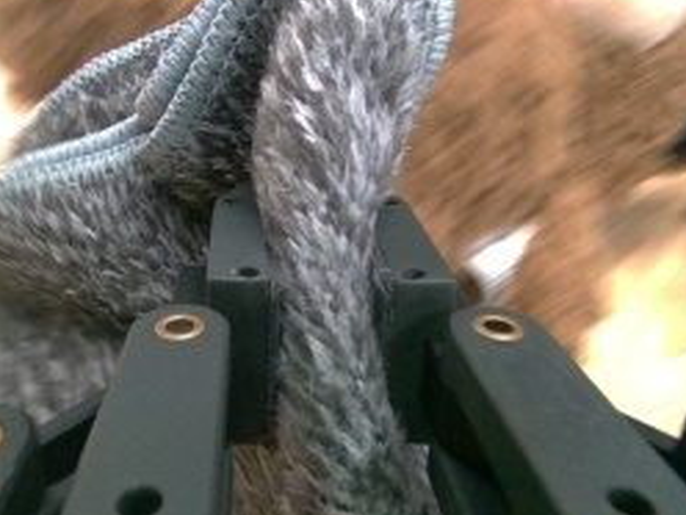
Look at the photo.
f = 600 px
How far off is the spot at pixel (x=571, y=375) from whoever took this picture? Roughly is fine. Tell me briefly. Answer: Roughly 7 centimetres.
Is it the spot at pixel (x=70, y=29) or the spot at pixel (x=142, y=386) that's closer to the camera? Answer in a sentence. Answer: It looks like the spot at pixel (x=142, y=386) is nearer.
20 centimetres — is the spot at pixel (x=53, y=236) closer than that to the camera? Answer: yes
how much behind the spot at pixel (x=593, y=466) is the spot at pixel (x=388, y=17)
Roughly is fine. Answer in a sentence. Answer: Depth difference is 4 centimetres.
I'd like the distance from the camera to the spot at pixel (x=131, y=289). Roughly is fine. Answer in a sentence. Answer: The spot at pixel (x=131, y=289) sits about 12 centimetres away.
